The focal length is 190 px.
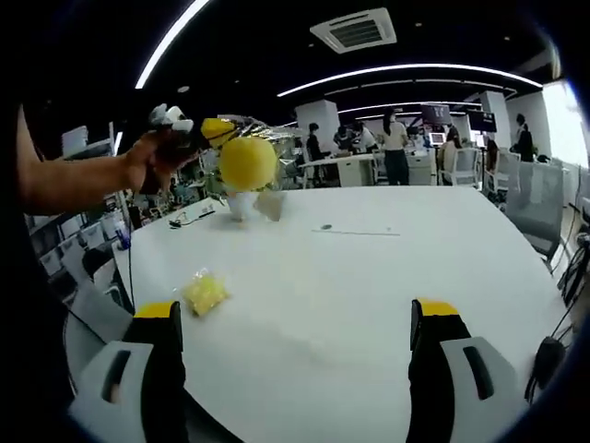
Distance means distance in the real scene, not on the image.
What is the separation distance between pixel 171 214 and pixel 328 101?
16.397ft

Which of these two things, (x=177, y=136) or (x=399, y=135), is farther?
(x=399, y=135)

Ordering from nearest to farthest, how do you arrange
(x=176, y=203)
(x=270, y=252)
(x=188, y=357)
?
(x=188, y=357), (x=270, y=252), (x=176, y=203)

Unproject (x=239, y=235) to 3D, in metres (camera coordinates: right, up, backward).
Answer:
(-0.221, -0.069, -0.729)

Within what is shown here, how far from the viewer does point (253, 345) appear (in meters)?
0.26

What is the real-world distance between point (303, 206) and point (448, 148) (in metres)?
2.20

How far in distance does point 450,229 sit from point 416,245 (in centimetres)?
15.3

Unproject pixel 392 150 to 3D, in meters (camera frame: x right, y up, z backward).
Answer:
(1.265, 0.886, -2.239)

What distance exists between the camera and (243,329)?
291 mm

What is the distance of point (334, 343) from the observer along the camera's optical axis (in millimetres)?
236

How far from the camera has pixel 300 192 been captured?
1266 millimetres

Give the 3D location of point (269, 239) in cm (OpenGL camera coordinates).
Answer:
(-8.9, -7.1, -64.2)

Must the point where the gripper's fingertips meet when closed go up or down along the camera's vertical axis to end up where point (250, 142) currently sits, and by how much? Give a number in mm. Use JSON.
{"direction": "up", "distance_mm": 153}

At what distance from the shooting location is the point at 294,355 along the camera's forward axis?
8.98 inches

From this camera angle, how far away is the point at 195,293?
0.34 meters

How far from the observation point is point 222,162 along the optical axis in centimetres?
24.2

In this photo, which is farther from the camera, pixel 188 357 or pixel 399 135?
pixel 399 135

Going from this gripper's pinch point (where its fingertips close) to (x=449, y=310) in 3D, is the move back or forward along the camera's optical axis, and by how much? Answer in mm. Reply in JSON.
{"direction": "back", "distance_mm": 59}

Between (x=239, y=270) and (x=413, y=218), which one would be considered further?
(x=413, y=218)

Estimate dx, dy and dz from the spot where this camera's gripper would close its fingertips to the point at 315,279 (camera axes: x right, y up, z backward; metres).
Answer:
(0.030, -0.074, -0.270)

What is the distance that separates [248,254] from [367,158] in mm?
2798

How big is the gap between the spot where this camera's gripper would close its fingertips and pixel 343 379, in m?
0.16

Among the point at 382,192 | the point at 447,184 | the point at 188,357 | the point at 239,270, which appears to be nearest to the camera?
the point at 188,357

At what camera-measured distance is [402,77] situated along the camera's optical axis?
3.14 metres

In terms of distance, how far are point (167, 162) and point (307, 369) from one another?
375 mm

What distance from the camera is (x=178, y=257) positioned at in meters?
0.63

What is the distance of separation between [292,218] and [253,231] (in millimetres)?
171
